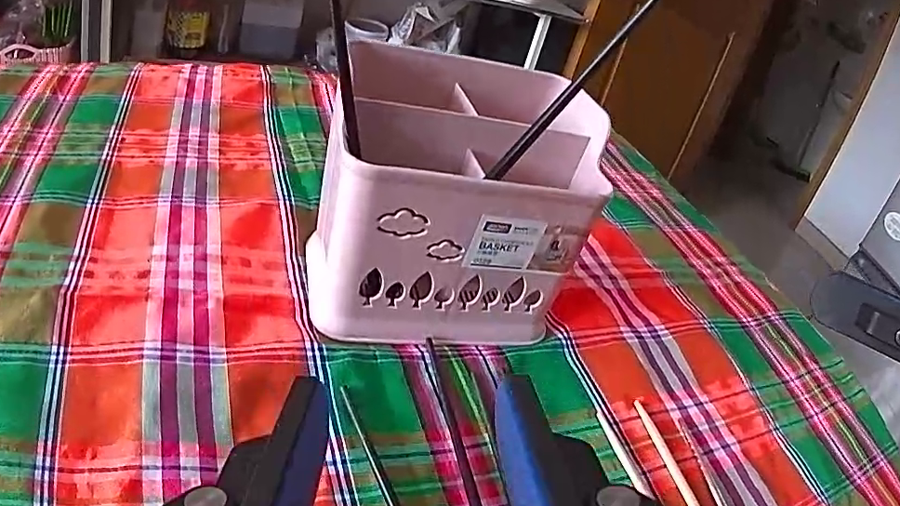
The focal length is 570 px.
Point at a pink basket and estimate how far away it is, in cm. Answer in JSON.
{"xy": [420, 249], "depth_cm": 29.2}
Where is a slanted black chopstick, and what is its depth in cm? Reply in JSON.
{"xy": [518, 149], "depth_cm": 27.4}
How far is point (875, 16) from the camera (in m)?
2.627
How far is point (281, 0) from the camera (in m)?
1.377
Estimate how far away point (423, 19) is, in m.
1.506
